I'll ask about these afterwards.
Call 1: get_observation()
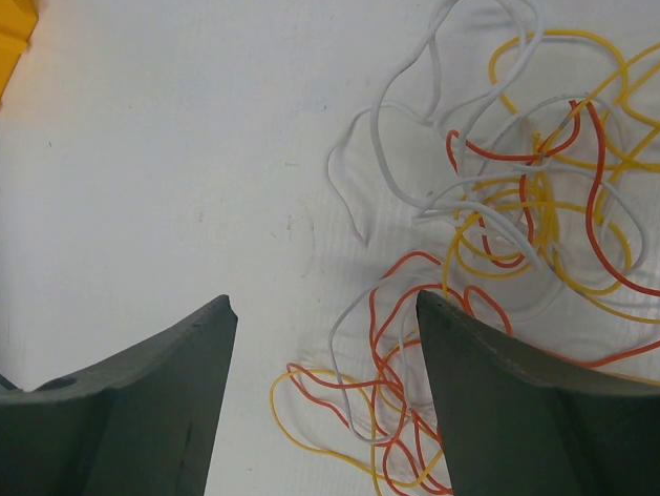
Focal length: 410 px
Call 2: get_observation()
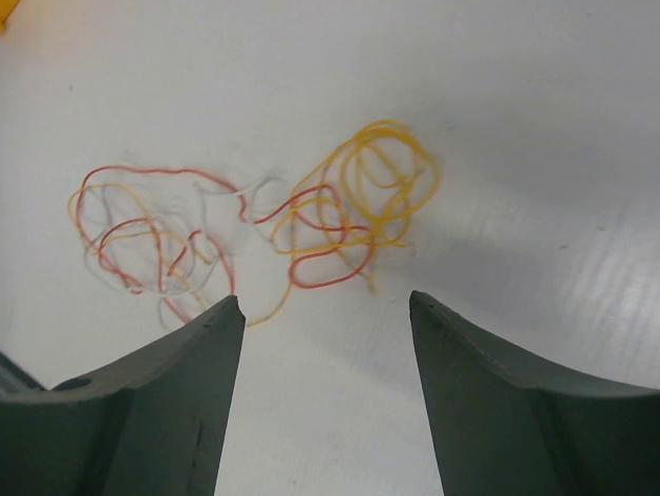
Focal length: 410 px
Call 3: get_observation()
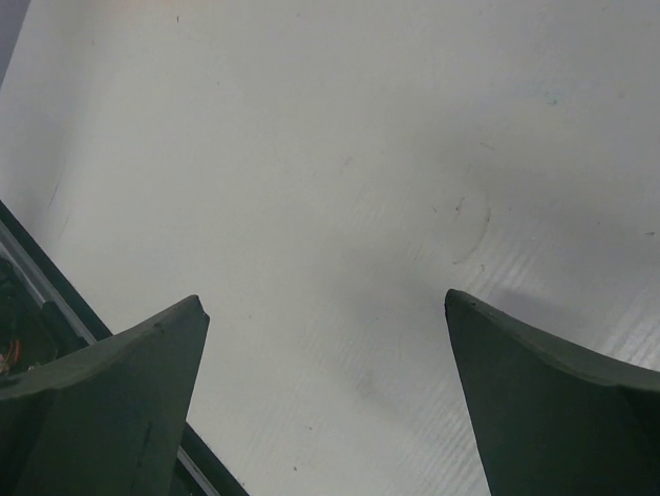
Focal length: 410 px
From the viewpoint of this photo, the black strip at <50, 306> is 41.6 centimeters away.
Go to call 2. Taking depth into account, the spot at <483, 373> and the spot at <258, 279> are 19.6 centimeters apart.
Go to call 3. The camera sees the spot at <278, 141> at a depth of 29.2 centimeters.
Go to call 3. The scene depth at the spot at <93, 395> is 7.8 centimeters.
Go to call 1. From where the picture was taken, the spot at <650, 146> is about 14.9 centimeters away.
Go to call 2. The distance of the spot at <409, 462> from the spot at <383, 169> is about 15.9 centimeters.
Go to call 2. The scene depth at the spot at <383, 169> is 22.1 centimeters.
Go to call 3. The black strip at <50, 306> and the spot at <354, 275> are 34.6 centimeters apart.
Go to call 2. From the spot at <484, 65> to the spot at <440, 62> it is 2.2 centimeters.
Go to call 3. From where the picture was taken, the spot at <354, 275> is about 25.5 centimeters away.
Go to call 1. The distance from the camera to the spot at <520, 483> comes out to 7.3 centimeters.
